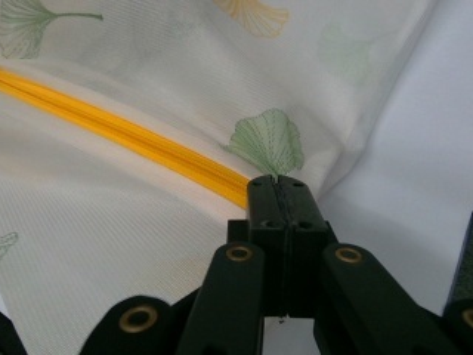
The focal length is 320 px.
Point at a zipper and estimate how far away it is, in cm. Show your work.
Location: (113, 133)
Endpoints: (85, 129), (96, 106)
Size in the image = sqrt((96 - 85)^2 + (129 - 106)^2) = 25 px
True size: about 1.5 cm
Distance = focal length * true size / size in the image = 320 * 1.5 / 25 = 19.2 cm
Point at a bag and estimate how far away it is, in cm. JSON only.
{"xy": [151, 67], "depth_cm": 19.5}
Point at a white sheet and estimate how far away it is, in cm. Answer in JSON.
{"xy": [430, 148], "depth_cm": 15.6}
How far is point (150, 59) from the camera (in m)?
0.196
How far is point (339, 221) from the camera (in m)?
0.148
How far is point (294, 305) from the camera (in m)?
0.077
